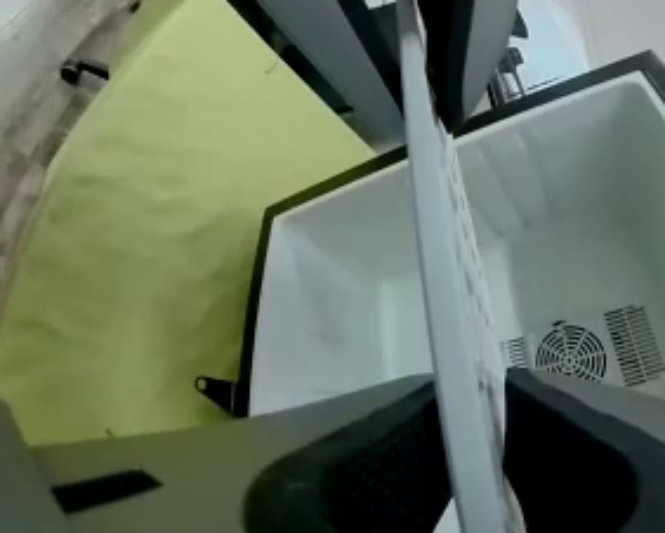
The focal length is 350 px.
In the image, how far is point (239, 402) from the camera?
37.4 cm

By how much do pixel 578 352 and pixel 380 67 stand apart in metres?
0.378

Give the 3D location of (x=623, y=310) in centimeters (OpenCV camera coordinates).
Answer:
(31.2, 6.5, 31.0)

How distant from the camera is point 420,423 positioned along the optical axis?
0.087 m

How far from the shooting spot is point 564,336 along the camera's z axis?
1.145 ft

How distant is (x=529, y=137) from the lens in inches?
10.68

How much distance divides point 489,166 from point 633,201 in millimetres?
201

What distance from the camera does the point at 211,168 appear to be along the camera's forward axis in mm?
442

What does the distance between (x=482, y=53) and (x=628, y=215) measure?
0.381 metres

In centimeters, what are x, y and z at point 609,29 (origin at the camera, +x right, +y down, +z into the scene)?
(309.2, -285.9, 272.8)

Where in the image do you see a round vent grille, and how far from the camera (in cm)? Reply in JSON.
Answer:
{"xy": [571, 352], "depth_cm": 33.7}

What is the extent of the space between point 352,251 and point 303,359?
0.137 m

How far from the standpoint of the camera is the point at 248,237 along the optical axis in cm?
47.0

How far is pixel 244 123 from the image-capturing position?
19.61 inches

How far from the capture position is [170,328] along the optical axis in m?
0.367

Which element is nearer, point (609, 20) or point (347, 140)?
point (347, 140)

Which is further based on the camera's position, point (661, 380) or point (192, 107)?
point (192, 107)
